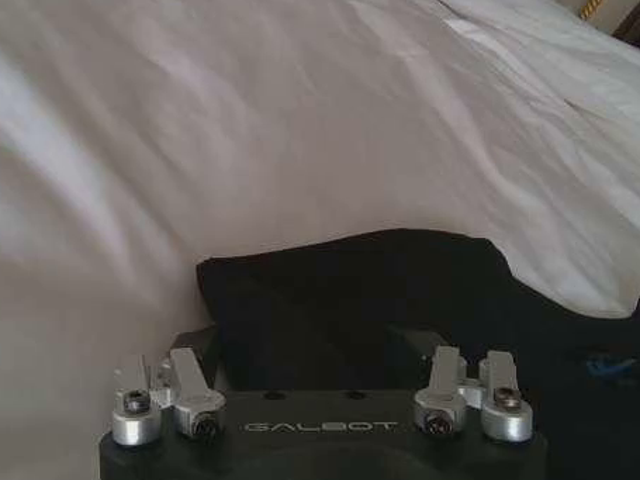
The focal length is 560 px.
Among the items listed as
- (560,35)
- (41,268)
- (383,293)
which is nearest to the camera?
(41,268)

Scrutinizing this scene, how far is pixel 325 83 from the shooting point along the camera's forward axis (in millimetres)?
413

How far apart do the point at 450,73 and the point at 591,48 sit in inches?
19.33

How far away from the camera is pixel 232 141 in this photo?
28.0 centimetres

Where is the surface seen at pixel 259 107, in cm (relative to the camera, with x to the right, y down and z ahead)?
(-3.6, -7.8, 32.3)

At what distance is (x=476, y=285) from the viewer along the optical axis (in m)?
0.298

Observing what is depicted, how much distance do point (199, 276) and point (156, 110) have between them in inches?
3.92

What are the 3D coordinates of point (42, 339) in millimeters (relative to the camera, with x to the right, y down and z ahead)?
(-77, 28, 150)

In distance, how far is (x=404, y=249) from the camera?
0.939 feet

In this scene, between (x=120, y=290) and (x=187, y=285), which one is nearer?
(x=120, y=290)

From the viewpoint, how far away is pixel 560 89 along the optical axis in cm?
93.2

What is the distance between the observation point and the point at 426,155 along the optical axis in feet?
1.347

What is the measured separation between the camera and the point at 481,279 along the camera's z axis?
0.303 meters

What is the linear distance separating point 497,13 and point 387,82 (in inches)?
28.04

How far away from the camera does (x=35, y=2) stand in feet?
0.876

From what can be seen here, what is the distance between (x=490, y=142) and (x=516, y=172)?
0.124 feet

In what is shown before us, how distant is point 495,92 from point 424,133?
26.0 cm

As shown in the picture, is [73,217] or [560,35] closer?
[73,217]

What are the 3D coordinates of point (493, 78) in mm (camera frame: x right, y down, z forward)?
(207, -195, 677)

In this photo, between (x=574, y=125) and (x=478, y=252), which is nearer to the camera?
(x=478, y=252)

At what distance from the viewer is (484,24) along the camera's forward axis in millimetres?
1087

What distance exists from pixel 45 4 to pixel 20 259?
0.580 ft

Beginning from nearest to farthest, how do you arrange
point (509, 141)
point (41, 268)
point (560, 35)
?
point (41, 268)
point (509, 141)
point (560, 35)
